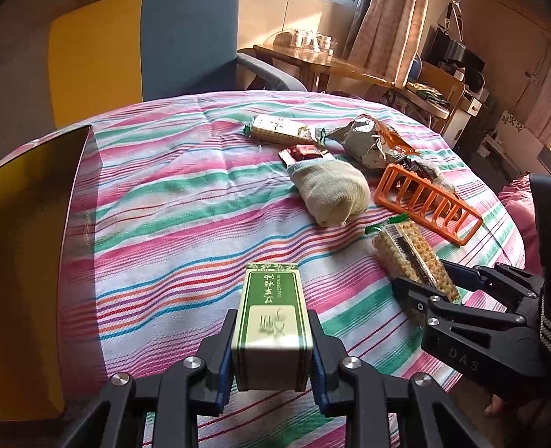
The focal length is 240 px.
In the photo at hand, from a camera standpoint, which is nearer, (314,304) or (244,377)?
(244,377)

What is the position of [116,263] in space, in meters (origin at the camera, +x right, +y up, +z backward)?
(-0.120, -0.027, -0.154)

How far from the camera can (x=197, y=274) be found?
160mm

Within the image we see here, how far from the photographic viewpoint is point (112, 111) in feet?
1.078

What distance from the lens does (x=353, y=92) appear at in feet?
3.622

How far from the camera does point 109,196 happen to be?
0.197 metres

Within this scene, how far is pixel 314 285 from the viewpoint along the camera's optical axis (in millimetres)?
167

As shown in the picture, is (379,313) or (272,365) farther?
(379,313)

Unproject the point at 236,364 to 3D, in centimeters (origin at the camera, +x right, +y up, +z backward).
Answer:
(-1.5, -5.4, -8.1)

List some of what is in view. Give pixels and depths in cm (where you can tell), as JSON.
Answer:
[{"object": "gold-lined box", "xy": [12, 261]}, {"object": "striped cloth", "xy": [182, 221], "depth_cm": 19.2}]

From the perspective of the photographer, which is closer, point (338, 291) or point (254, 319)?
point (254, 319)

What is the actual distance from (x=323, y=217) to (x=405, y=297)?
0.093 meters

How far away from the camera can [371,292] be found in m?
0.170

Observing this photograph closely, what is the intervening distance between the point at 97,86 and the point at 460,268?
106.5cm

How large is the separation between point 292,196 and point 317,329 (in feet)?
0.501

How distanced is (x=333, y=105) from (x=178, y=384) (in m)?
0.528

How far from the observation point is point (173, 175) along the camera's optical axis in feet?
0.742

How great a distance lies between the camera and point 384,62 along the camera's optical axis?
1.162 metres
